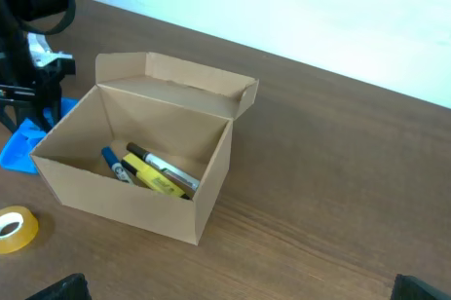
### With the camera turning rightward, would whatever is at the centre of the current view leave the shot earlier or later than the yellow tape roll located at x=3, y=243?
later

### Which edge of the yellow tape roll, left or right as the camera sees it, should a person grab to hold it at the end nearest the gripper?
right

